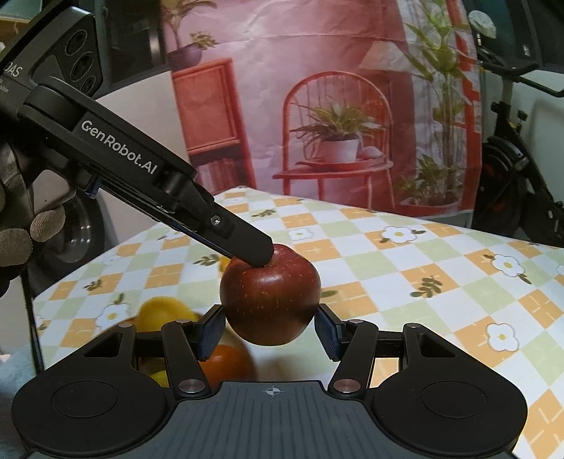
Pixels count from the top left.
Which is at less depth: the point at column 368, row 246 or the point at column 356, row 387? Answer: The point at column 356, row 387.
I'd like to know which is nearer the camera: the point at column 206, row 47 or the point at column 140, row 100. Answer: The point at column 206, row 47.
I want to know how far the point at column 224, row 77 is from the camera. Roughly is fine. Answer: 71 cm.
